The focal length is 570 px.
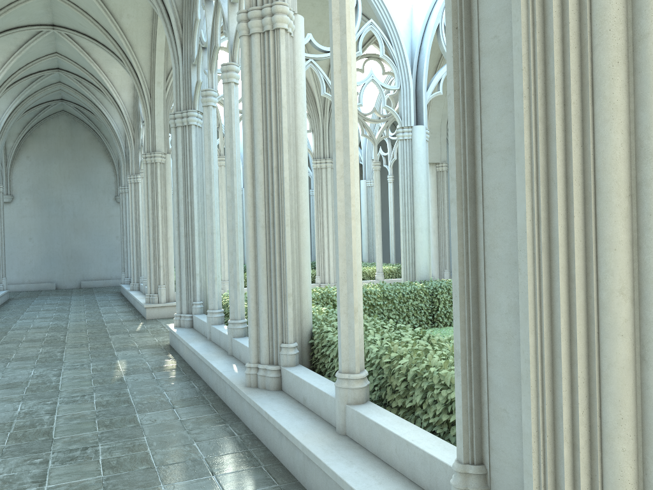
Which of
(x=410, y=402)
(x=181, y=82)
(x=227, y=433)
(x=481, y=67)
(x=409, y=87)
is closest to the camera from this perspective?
(x=481, y=67)

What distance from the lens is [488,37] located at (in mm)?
2329

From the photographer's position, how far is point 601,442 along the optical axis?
2.00 metres

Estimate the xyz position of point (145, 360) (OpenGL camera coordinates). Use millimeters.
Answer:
(-2817, -1793, -8811)

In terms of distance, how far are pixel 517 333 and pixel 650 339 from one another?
460mm

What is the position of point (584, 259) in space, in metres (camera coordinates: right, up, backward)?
(0.92, -0.05, -2.02)

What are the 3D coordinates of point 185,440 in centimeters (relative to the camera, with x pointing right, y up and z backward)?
(-128, -178, -514)

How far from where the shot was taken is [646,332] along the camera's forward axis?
1.95 m

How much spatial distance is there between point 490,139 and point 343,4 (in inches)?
89.9

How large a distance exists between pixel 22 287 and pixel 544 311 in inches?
1020

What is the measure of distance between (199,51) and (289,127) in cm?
452

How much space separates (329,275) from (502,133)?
44.7ft

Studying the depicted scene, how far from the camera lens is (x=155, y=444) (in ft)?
16.6

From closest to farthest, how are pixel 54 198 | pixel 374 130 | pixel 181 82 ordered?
pixel 181 82 < pixel 374 130 < pixel 54 198

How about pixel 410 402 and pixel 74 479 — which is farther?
pixel 74 479

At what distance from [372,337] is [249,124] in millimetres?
2391

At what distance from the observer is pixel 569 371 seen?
6.65ft

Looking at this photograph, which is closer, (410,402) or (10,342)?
(410,402)

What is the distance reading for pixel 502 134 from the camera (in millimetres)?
2272

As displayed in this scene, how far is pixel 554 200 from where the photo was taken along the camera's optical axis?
6.64 ft

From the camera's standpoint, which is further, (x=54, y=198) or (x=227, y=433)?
(x=54, y=198)

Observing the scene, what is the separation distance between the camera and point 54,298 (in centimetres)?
2025

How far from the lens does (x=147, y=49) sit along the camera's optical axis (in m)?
13.5
